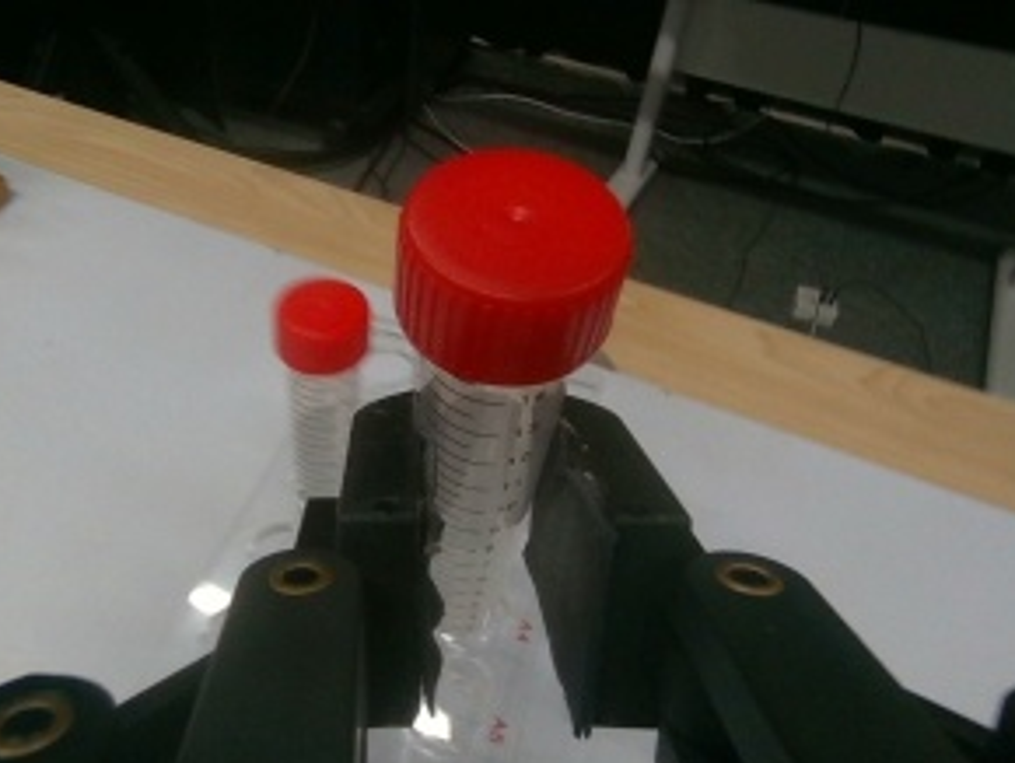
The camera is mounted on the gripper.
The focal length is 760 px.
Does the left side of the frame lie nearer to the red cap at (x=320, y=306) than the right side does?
yes

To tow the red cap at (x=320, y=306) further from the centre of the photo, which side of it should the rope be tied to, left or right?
left

